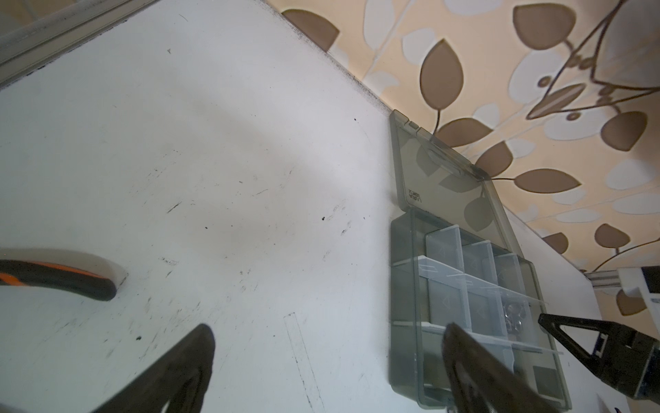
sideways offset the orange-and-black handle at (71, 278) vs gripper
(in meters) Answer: left: 0.168 m
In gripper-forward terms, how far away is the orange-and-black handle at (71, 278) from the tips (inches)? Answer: 2.0 in
